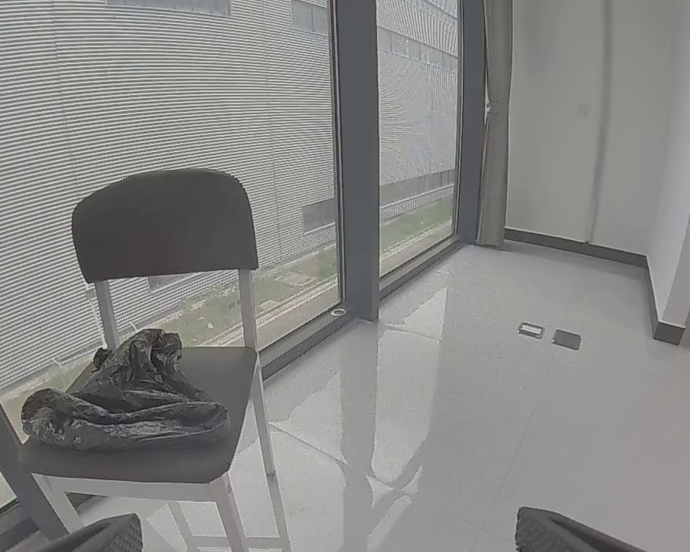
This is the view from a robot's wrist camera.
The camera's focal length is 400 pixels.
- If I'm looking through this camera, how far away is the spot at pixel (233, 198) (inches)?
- 29 inches
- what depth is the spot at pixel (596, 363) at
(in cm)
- 149 centimeters
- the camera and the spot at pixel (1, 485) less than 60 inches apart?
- yes
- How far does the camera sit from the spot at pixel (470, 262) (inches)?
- 105 inches
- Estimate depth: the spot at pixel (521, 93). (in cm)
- 274 centimeters
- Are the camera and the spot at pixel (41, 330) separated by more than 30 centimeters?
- yes
